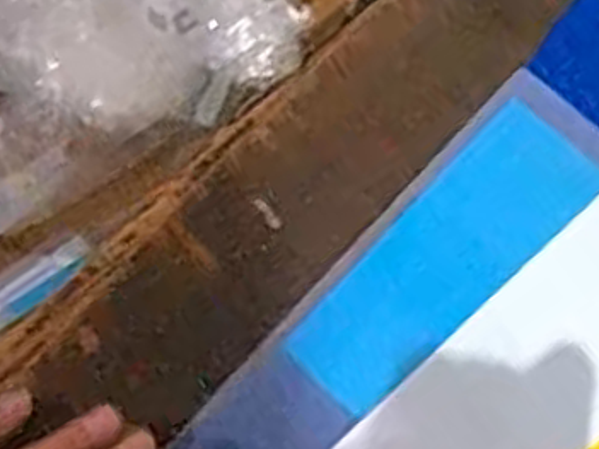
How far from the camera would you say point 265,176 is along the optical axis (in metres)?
0.569

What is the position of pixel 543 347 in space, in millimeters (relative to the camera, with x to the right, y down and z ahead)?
(117, 59, 548)

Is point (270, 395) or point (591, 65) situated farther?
point (591, 65)

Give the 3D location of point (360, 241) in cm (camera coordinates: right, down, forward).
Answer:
(3.0, 0.8, 55.5)

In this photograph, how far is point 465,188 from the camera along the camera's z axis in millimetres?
565

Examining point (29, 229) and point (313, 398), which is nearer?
point (313, 398)

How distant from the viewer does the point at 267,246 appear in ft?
1.835

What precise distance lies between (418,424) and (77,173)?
220 mm

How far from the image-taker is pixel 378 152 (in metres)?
0.577

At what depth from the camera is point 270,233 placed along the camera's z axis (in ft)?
1.841

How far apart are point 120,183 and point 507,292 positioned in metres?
0.211

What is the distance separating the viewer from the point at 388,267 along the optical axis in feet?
1.788

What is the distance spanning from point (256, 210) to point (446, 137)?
10.7cm

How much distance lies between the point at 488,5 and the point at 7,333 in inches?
12.12

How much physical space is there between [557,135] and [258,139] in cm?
15.5

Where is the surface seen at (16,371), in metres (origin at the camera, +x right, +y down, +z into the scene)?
(-0.138, 0.072, 0.530)

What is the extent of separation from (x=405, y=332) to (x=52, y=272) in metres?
0.186

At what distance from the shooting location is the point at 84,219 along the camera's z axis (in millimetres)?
586

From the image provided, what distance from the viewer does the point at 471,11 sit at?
0.601 m

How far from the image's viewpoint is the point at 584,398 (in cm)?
54.1
